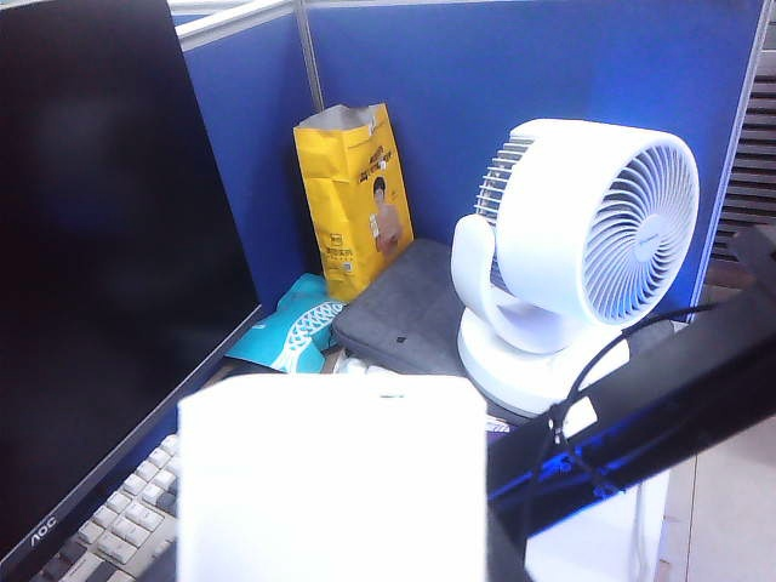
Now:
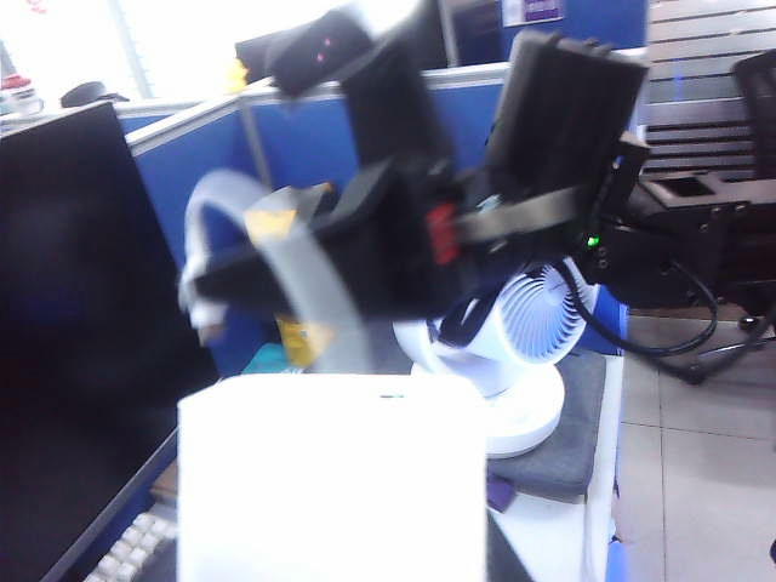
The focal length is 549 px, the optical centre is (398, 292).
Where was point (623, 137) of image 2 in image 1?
moved
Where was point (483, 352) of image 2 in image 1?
[547, 305]
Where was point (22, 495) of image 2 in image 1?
[45, 411]
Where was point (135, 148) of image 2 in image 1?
[181, 44]
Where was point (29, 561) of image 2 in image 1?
[50, 481]
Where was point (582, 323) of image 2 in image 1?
[666, 284]
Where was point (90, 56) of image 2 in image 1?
out of view
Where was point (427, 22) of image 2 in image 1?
out of view
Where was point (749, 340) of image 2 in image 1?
moved
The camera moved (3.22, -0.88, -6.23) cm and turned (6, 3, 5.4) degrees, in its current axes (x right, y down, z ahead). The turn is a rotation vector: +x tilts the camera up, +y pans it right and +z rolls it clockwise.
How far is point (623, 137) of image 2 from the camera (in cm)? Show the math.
Same point in image 1: it moved, so can't triangulate
Depth by eye: about 24.5 cm
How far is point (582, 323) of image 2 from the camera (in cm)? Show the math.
Same point in image 1: (666, 284)
Lens distortion: small
With the camera's turn undone = (666, 284) rotated by (-6, -3, -5.4) degrees = (632, 318)
Shift in x = 632 - 582 = 50 px
Pixels from centre = 632 - 398 = 234 px
Depth = (focal length * move right - pixels from centre * move ahead) / shift = (549 * 3.22 - 234 * (-6.23)) / 50 = (1767.78 - (-1457.82)) / 50 = 3225.6 / 50 = 64.5 cm
